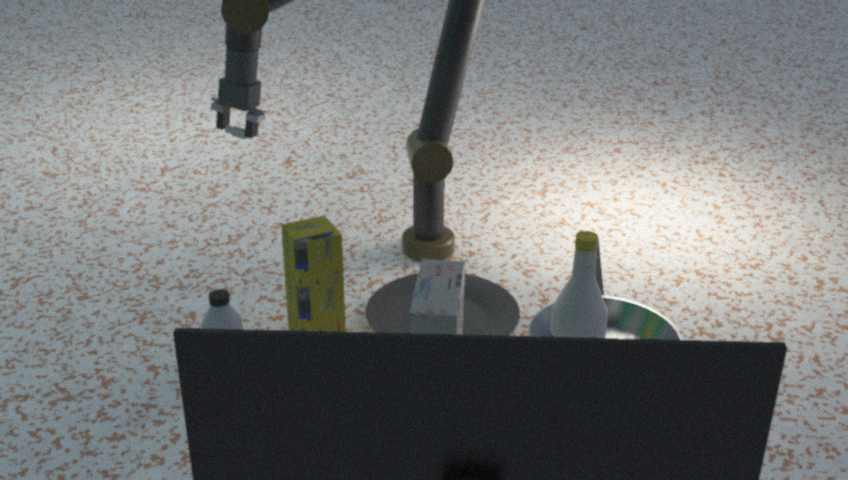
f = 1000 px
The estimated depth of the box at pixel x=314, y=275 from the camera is 1.53m.
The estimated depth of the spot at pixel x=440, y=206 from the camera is 1.83m.
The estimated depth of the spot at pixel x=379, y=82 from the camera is 2.74m.
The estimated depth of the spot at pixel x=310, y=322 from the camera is 1.57m.
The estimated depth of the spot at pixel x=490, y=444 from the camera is 0.91m.
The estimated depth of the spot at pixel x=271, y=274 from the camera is 1.82m.
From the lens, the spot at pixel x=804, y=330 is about 1.66m away.
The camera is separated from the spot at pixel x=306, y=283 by 1.53m.
